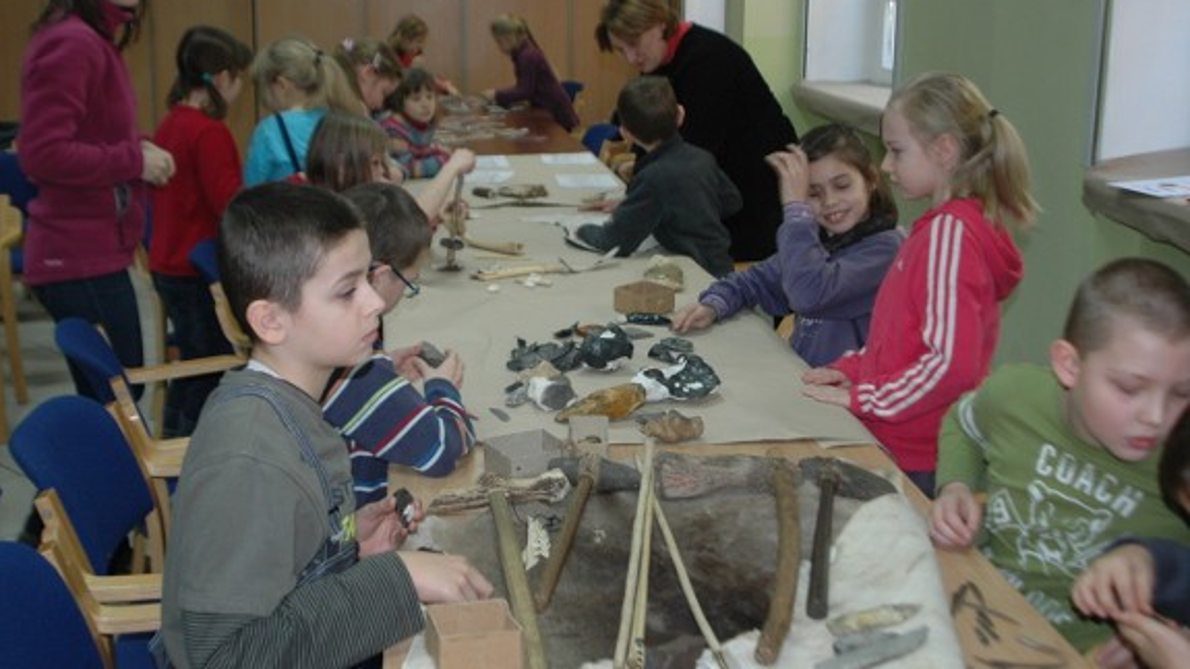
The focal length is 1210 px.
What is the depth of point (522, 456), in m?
1.993
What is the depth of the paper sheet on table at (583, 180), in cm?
519.9
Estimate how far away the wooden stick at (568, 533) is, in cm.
168.2
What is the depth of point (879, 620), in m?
1.468
